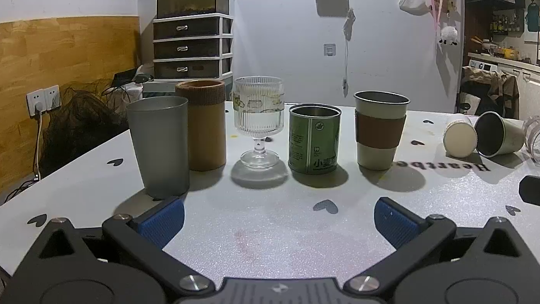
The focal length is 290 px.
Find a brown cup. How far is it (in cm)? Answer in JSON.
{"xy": [205, 96], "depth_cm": 36.6}
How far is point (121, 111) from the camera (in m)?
1.04
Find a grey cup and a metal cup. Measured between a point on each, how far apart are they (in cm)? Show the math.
Grey cup: pixel (158, 121), depth ~ 29.2 cm
Metal cup: pixel (313, 124), depth ~ 36.9 cm
Gap across the image ~ 17.3 cm
Depth gap = 36.9 - 29.2 = 7.7 cm
Distance = sqrt(gap across the image**2 + depth gap**2) = sqrt(17.3**2 + 7.7**2) = 18.9 cm
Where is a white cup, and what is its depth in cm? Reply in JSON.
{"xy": [379, 112], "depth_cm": 36.7}
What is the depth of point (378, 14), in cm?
117.4
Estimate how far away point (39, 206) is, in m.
0.27
